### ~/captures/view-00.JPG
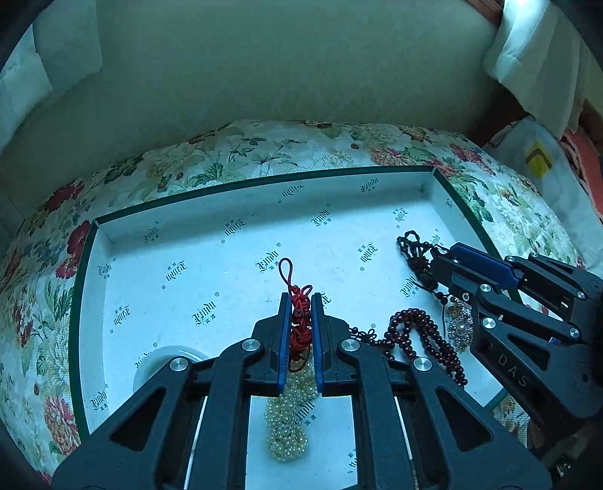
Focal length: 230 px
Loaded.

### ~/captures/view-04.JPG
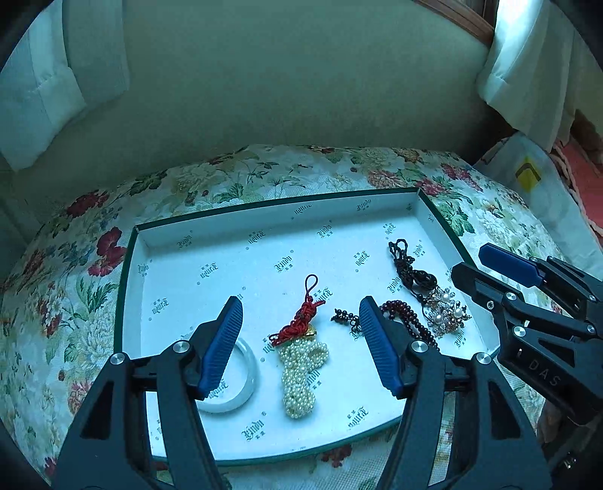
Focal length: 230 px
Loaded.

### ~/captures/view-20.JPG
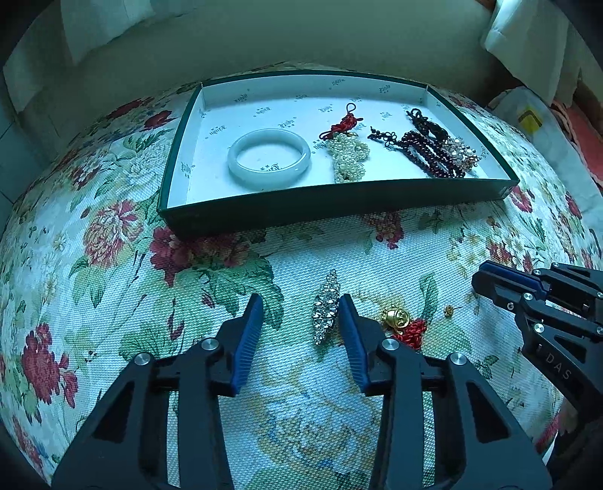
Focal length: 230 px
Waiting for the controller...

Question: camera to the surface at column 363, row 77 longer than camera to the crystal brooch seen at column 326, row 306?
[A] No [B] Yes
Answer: B

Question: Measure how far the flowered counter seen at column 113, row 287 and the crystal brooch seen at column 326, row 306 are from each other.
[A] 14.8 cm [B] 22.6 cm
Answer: A

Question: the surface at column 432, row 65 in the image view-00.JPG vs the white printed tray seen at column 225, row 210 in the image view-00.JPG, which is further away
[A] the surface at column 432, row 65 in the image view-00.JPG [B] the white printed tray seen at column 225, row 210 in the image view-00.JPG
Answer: A

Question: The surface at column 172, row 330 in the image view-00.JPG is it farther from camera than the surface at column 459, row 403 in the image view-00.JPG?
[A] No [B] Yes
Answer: B

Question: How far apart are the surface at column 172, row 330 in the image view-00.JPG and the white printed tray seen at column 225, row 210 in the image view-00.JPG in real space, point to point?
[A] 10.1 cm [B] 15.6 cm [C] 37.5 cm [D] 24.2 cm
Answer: A

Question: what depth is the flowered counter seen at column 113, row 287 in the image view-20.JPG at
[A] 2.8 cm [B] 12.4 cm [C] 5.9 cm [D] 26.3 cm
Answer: B

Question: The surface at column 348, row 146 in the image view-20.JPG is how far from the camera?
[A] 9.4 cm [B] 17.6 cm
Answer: B

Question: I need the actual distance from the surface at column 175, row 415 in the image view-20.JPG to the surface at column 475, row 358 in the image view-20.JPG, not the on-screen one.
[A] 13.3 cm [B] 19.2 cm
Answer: B

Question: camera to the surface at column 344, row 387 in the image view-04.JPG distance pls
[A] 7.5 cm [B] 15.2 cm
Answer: B

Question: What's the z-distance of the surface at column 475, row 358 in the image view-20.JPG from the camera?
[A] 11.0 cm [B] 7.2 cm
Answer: A

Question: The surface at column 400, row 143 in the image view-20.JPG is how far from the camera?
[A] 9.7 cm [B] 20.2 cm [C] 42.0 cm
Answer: B

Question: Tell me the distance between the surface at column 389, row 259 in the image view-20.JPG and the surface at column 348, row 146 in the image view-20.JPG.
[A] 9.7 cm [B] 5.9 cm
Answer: A

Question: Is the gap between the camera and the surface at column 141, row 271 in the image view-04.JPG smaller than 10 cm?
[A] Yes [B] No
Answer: B

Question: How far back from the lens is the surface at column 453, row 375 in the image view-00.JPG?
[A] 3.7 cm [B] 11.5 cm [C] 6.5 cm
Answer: B

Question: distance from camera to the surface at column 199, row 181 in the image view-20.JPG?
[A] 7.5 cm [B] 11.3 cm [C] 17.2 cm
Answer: C

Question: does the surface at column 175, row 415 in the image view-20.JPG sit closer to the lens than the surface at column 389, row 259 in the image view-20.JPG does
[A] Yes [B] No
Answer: A

